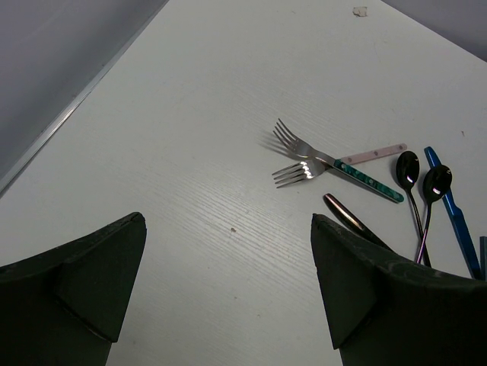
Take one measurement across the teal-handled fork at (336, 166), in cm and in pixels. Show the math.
True span ≈ 18.6 cm
Endpoints: (274, 128), (385, 197)
Span in the image = √((385 - 274)² + (197 - 128)²) = 131 px
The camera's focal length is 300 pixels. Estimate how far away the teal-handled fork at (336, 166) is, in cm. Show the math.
Distance = focal length · true span / span in the image = 300 · 18.6 / 131 = 42.6 cm
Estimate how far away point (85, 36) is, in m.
0.382
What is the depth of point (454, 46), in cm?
52.4
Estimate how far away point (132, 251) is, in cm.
13.2
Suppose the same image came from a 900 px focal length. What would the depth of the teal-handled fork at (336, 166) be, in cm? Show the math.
Distance = focal length · true span / span in the image = 900 · 18.6 / 131 = 127.8 cm
